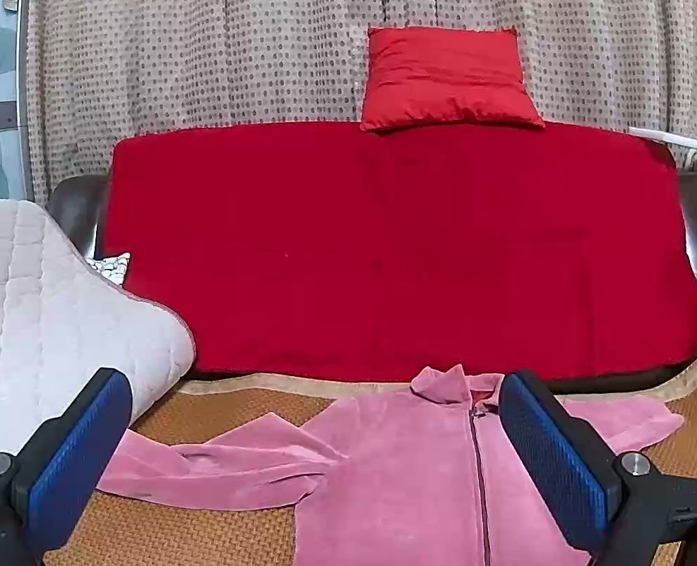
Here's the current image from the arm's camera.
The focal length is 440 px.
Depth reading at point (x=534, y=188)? The camera's distance to point (x=534, y=188) comes out to 838 millimeters.
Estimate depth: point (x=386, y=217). Looking through the camera, point (x=386, y=217) is about 885 millimeters away.
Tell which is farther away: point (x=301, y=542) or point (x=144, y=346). Out of point (x=301, y=542) and point (x=144, y=346), the one further from the camera is point (x=144, y=346).
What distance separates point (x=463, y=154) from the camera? From where the picture was taken, point (x=463, y=154) is about 871 millimeters away.
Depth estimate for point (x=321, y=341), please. Seen from the camera, point (x=321, y=341) lies at a depth of 839 millimeters.
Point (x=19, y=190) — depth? The z-distance from the camera to point (x=19, y=190) is 1121 millimeters.
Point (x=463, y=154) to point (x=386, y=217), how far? The distance of point (x=463, y=154) from point (x=386, y=217) is about 215 millimeters.
